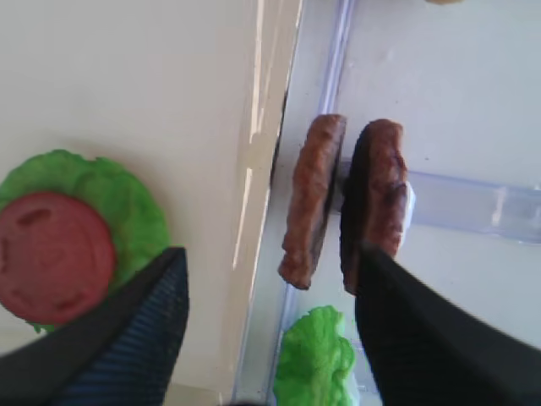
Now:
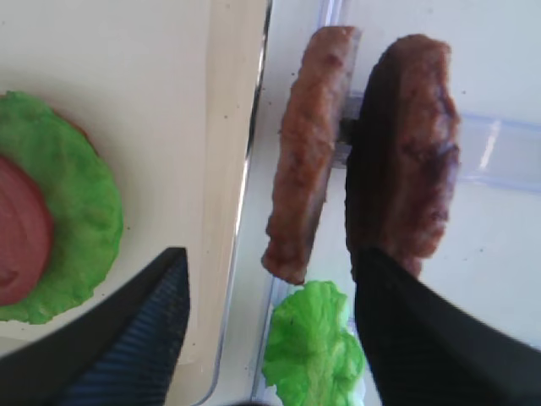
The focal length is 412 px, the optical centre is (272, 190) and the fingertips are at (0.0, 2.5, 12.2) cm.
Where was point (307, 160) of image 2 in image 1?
[310, 195]
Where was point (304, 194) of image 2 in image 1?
[308, 216]
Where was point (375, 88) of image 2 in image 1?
[357, 154]
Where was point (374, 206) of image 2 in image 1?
[357, 229]
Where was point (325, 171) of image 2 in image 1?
[322, 203]
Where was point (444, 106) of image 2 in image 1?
[396, 161]
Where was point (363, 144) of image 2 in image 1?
[351, 193]
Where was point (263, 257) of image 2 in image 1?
[279, 267]
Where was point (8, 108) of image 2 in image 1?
[94, 168]
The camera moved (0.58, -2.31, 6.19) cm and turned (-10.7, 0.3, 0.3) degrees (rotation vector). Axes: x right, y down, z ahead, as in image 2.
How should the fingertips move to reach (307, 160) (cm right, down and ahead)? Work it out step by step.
Match in image 1: (310, 195)
Lens distortion: small
Corrected for the turn = (310, 195) rotated by (10.7, -0.3, -0.3) degrees = (308, 117)
Parallax in y = 117 − 160 = -43 px
Pixels from centre = 117 − 190 = -73 px
Depth = (focal length × move down − pixels from centre × move ahead) ÷ parallax = (412 × (-2.31) − (-73) × 6.19) ÷ (-43) = (-951.72 − (-451.87)) ÷ (-43) = -499.85 ÷ (-43) = 11.6 cm
Right of the camera = (x − centre x) × depth ÷ focal length = (307 − 272) × 11.6 ÷ 412 = 1.0 cm
Down from the camera = (y − centre y) × depth ÷ focal length = (160 − 190) × 11.6 ÷ 412 = -0.8 cm
From the fingertips = (right, down, depth) − fingertips = (1.0, -0.8, 11.6) − (0.0, 2.5, 12.2) = (1.0, -3.3, -0.6) cm
Would the fingertips close on that exact spot? no
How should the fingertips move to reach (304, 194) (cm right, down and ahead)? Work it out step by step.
Match in image 1: (308, 216)
Lens distortion: small
Corrected for the turn = (308, 216) rotated by (10.7, -0.3, -0.3) degrees = (306, 139)
Parallax in y = 139 − 194 = -55 px
Pixels from centre = 139 − 190 = -51 px
Depth = (focal length × move down − pixels from centre × move ahead) ÷ parallax = (412 × (-2.31) − (-51) × 6.19) ÷ (-55) = (-951.72 − (-315.69)) ÷ (-55) = -636.03 ÷ (-55) = 11.6 cm
Right of the camera = (x − centre x) × depth ÷ focal length = (304 − 272) × 11.6 ÷ 412 = 0.9 cm
Down from the camera = (y − centre y) × depth ÷ focal length = (194 − 190) × 11.6 ÷ 412 = 0.1 cm
From the fingertips = (right, down, depth) − fingertips = (0.9, 0.1, 11.6) − (0.0, 2.5, 12.2) = (0.9, -2.4, -0.6) cm
Would the fingertips close on that exact spot? no
